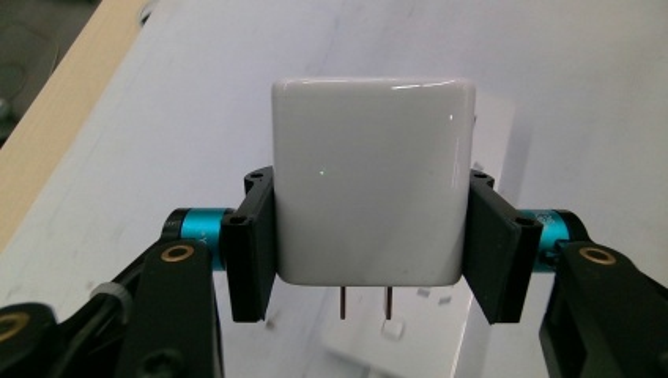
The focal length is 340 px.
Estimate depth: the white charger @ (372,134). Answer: Looks like 3.2 in.
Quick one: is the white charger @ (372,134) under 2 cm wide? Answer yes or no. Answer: No
